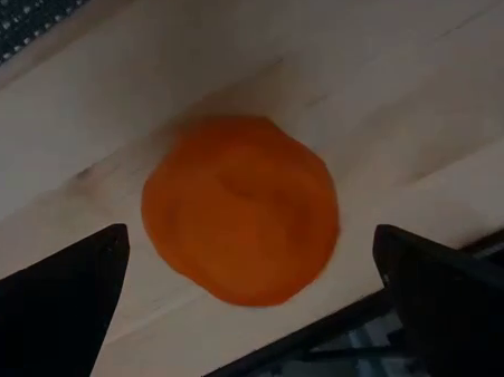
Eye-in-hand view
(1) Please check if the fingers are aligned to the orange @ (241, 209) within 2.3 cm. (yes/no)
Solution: Yes
